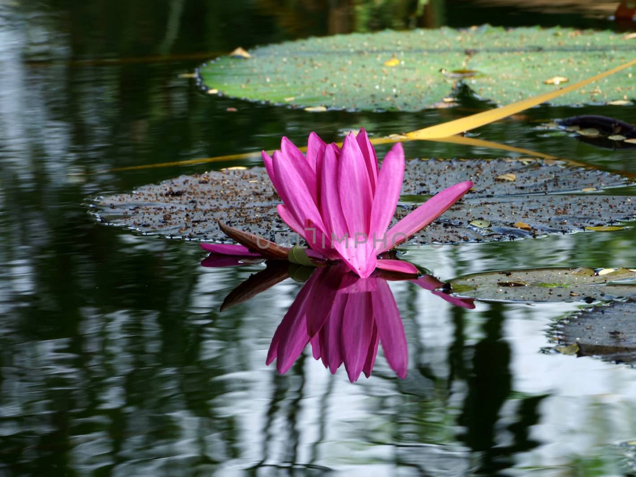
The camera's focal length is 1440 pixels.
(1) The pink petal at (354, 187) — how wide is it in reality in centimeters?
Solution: Approximately 1.7 cm
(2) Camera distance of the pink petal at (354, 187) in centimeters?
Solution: Approximately 75.5 cm
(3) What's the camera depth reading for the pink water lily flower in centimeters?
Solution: Approximately 75.6 cm
